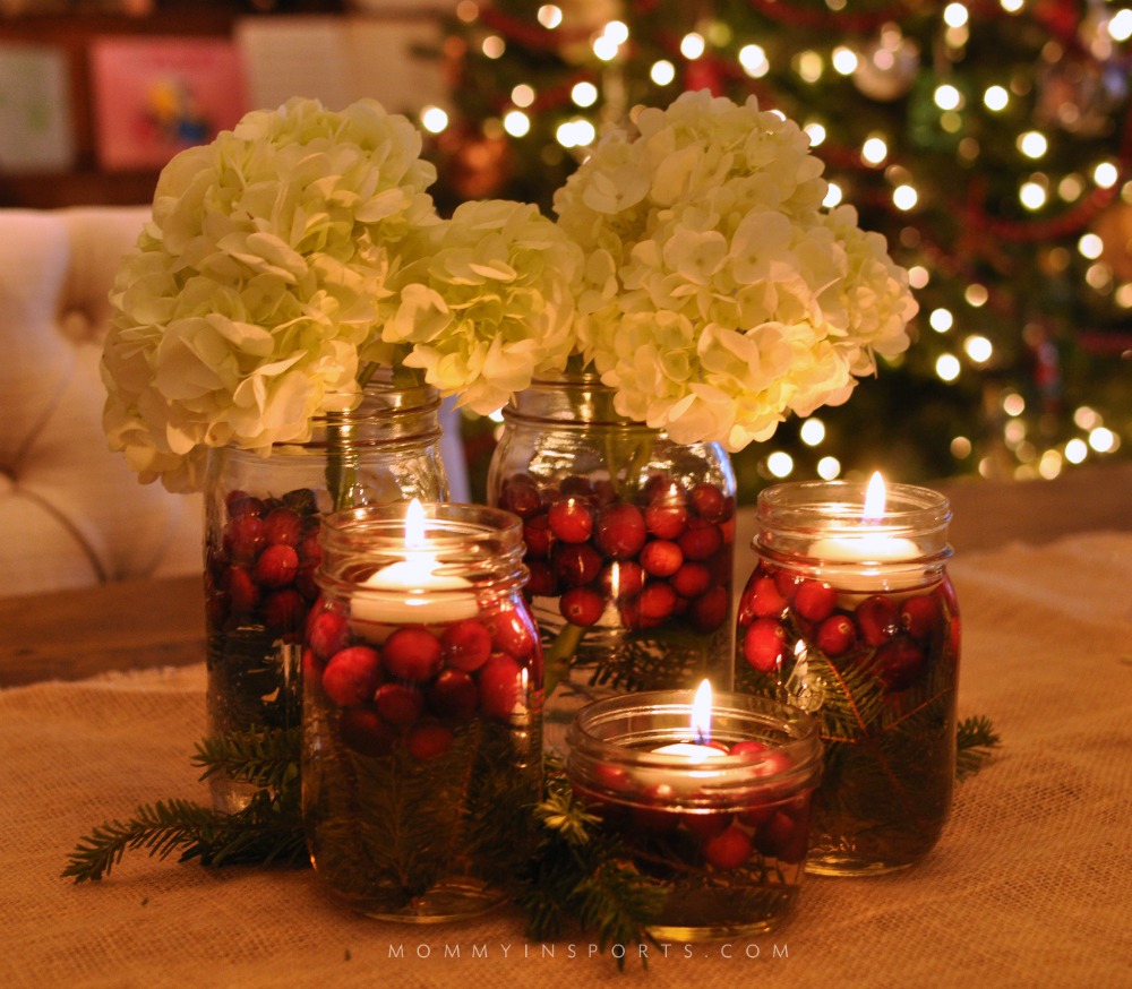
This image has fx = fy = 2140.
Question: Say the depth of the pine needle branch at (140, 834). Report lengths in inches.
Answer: From the lens, the pine needle branch at (140, 834) is about 32.5 in away.

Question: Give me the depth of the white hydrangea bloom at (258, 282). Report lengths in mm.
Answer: The range from the camera to the white hydrangea bloom at (258, 282) is 778 mm.

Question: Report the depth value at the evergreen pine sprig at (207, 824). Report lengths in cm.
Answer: The distance from the camera to the evergreen pine sprig at (207, 824) is 82.9 cm.

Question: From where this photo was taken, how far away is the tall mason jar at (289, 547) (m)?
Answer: The z-distance from the camera to the tall mason jar at (289, 547) is 0.835 m.

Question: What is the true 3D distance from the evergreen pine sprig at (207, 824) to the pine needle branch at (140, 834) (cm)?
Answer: Going straight from the evergreen pine sprig at (207, 824) to the pine needle branch at (140, 834) covers 2.6 cm.

